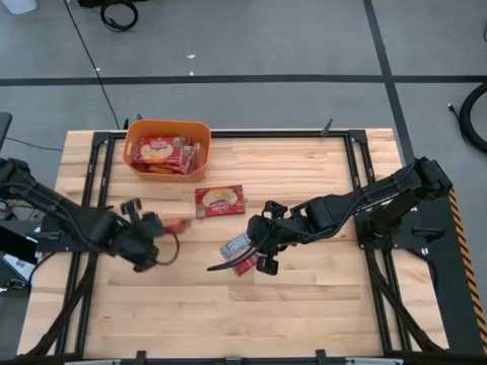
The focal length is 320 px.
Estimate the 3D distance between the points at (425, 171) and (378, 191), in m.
0.13
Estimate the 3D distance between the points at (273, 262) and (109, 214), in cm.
38.7
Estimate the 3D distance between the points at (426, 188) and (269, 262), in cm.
36.5
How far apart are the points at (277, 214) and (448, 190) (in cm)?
37.0
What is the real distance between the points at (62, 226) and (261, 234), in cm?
55.6
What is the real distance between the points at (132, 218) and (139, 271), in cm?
13.4
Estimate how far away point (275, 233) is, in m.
0.65
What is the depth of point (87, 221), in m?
0.66
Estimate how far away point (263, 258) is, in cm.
75.8
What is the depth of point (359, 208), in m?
0.65
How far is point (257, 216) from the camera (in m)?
0.76
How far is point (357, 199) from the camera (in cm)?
65.3
